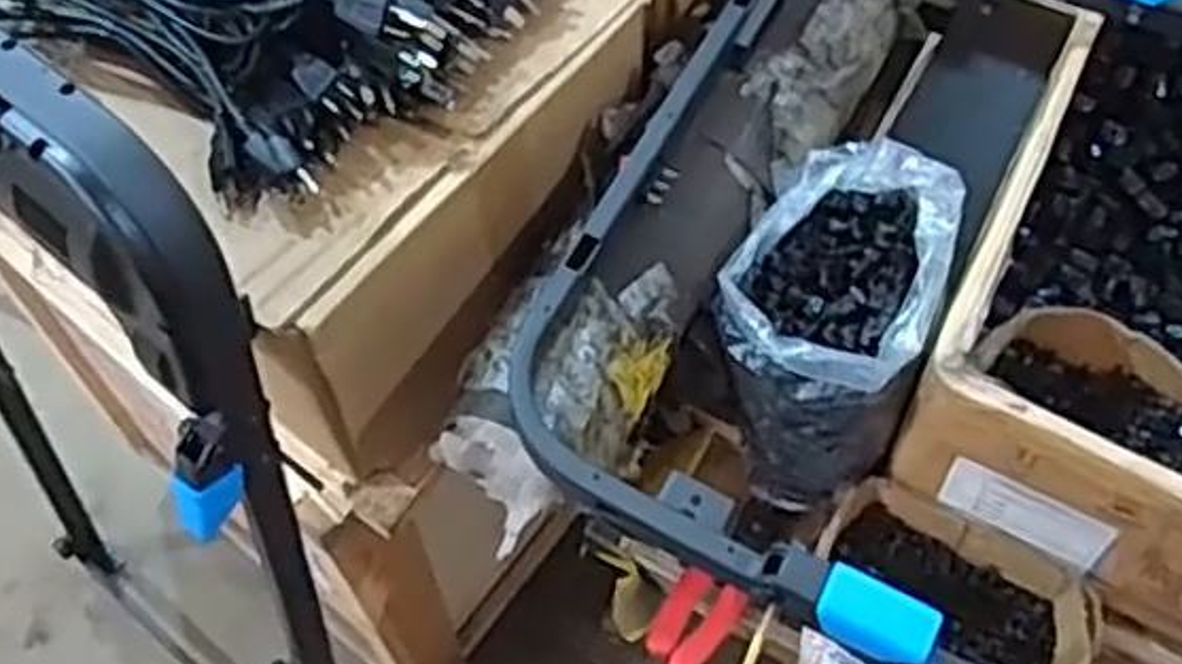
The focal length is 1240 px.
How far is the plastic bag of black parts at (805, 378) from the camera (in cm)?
85.9
